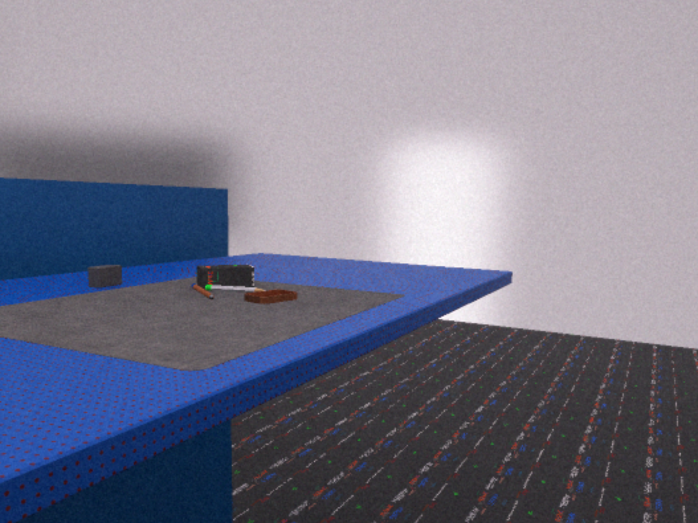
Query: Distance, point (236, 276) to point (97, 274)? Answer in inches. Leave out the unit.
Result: 8.9
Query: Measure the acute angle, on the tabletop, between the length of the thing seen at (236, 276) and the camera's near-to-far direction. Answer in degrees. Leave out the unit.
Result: 64
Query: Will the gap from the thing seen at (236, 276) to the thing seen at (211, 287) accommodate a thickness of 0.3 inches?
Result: yes
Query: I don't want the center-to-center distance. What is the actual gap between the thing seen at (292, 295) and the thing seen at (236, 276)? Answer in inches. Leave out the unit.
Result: 4.0
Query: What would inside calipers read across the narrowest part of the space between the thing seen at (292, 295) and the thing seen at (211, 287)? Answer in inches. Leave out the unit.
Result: 0.9
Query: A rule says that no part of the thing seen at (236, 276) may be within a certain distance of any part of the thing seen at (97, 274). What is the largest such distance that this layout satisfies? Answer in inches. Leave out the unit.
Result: 5.1
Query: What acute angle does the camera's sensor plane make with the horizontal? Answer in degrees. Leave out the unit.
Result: 84
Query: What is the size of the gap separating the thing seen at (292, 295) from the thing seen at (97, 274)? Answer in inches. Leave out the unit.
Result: 10.6
